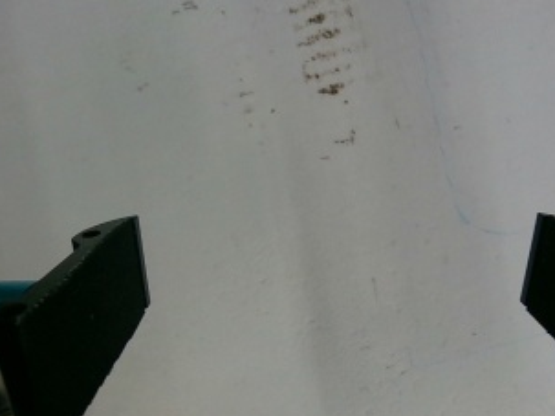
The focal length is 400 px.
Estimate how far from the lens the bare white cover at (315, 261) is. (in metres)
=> 0.258 meters
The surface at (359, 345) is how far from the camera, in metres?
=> 0.260 meters
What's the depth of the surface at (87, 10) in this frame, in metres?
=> 0.249 meters
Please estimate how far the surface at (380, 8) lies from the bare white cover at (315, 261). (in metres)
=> 0.167 meters
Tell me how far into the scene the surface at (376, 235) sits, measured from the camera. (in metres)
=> 0.257 meters
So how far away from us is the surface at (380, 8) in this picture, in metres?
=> 0.250 meters
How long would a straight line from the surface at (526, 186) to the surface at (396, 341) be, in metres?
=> 0.134 meters
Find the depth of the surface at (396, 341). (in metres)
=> 0.260 meters
